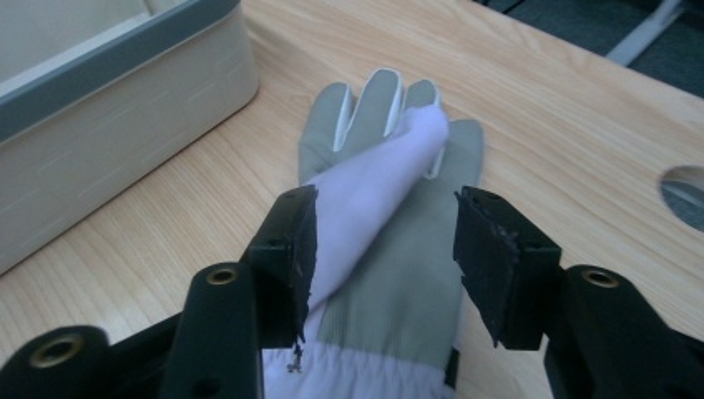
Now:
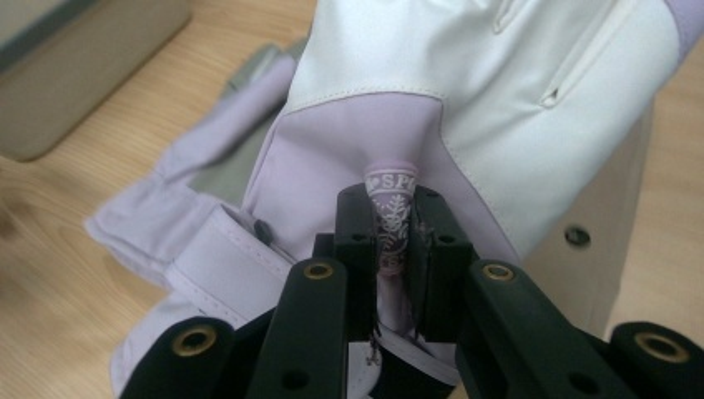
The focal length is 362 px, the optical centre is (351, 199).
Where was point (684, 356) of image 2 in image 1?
on the gripper
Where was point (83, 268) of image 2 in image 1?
out of view
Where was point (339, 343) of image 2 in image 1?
on the gripper
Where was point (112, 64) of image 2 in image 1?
[106, 172]
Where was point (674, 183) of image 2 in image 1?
out of view
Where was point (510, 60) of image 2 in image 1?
out of view
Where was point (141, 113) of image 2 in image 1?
[129, 274]
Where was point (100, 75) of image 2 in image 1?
[81, 190]
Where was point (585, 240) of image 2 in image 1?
out of view
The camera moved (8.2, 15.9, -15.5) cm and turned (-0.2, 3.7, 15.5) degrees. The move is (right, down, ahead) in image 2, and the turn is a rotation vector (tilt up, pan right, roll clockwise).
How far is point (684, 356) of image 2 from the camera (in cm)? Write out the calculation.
Same point in image 1: it moves with the camera, so can't triangulate
Depth by eye ≈ 5.1 cm
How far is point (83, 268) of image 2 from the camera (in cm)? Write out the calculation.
Same point in image 1: out of view, so can't triangulate
Depth by eye ≈ 27.2 cm
